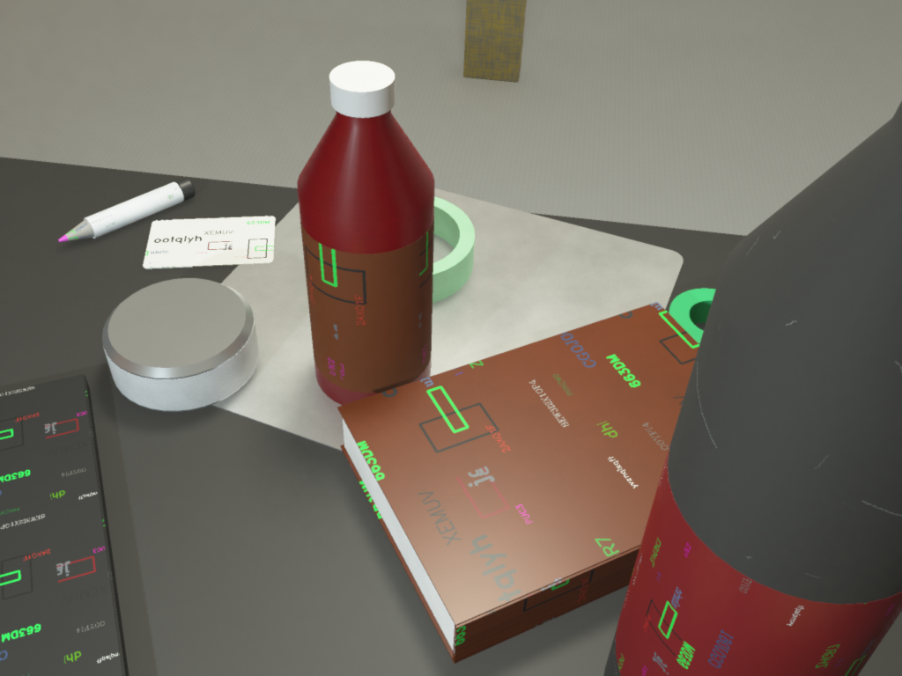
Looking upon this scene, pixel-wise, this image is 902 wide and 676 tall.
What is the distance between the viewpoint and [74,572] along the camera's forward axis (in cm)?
43.7

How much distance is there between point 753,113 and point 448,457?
2.091m

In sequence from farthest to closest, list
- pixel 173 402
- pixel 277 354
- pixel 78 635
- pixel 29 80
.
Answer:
pixel 29 80, pixel 277 354, pixel 173 402, pixel 78 635

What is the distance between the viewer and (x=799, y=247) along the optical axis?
23.4 centimetres

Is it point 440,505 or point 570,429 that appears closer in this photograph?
point 440,505

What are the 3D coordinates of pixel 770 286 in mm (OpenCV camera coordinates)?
(82, -13, 239)

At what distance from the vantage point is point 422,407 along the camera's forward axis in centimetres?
49.2

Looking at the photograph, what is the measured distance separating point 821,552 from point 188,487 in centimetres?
33.5

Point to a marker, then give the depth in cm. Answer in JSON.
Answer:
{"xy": [132, 210], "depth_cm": 64.9}

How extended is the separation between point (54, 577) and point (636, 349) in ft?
1.066

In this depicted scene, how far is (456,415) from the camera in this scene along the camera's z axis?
489 millimetres

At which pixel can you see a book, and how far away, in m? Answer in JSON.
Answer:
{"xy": [524, 472], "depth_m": 0.462}

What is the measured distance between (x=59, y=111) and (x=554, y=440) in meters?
2.097

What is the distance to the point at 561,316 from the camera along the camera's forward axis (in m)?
0.598

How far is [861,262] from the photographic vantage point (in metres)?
0.220

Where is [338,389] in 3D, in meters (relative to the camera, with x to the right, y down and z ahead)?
(-0.064, 0.029, 0.528)

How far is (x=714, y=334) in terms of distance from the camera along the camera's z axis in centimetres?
26.0

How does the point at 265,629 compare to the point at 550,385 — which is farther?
the point at 550,385

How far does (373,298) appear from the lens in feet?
1.560
